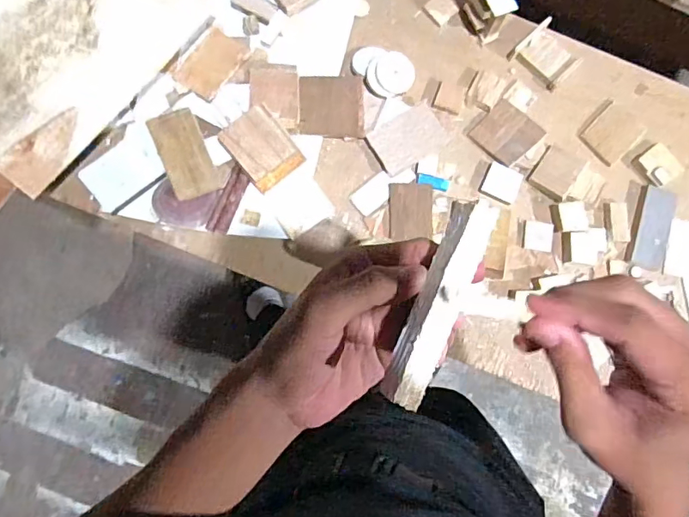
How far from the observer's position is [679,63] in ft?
2.693

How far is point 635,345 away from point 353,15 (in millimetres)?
668

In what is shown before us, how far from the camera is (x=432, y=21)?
2.387 ft

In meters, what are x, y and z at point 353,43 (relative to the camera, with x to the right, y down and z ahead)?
(0.015, -0.321, 0.731)

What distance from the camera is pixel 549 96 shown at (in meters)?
0.707

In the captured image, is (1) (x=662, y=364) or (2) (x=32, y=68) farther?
(2) (x=32, y=68)

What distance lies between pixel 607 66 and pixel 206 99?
59.5 cm

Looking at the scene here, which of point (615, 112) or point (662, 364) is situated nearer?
point (662, 364)

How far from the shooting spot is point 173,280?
1.482 meters

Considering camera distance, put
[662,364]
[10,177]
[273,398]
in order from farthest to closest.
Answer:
[10,177] > [273,398] > [662,364]

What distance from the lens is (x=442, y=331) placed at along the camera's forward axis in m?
0.247

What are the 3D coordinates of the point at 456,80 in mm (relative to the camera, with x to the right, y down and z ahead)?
(169, -267, 716)

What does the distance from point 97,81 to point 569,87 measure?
26.05 inches

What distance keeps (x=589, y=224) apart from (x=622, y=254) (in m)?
0.064

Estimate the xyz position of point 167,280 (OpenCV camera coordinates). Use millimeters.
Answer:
(-476, 56, 1477)

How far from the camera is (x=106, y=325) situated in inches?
58.03

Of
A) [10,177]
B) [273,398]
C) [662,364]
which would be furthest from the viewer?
[10,177]

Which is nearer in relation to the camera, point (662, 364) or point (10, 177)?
point (662, 364)

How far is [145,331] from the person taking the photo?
146.8 cm

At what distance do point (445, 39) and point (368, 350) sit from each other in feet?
1.916

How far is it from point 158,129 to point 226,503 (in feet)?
1.661

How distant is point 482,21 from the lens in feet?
2.249

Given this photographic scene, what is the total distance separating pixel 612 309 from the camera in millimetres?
215
